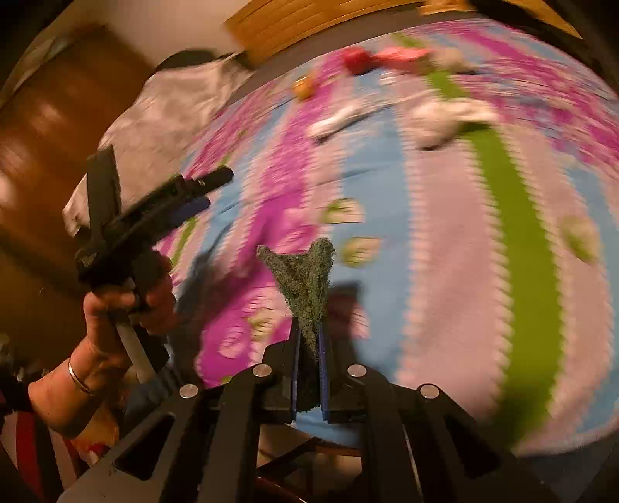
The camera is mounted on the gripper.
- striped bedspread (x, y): (444, 252)
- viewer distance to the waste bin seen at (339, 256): not in view
